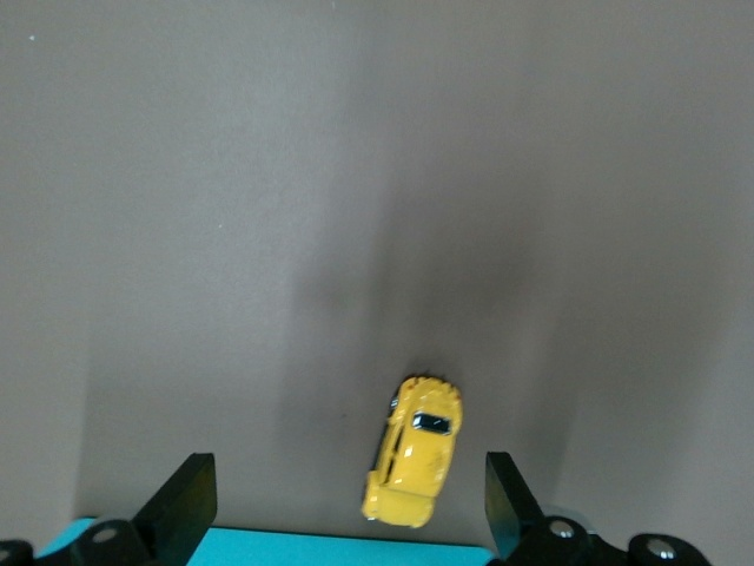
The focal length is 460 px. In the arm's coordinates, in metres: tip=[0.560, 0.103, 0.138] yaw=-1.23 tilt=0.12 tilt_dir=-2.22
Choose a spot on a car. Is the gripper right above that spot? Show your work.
Car: at (415, 451)
Where the gripper would land: (350, 352)
Error right in the image ≈ 0.036 m
Error up in the image ≈ -0.051 m
Image right, in the arm's axes = (cos(yaw), sin(yaw)) = (cos(-1.23), sin(-1.23)) = (0.334, -0.942)
Image up, in the arm's axes = (-sin(yaw), cos(yaw)) = (0.942, 0.334)
Move = error right · image right + error up · image up = 0.036 · (0.334, -0.942) + (-0.051) · (0.942, 0.334) = (-0.036, -0.051) m
Target = tip + move = (0.560, 0.103) + (-0.036, -0.051) = (0.524, 0.052) m
Distance to move = √((-0.036)² + (-0.051)²) = 0.062 m
Lined up (within 0.02 m)? 0.062 ≥ 0.02, so no
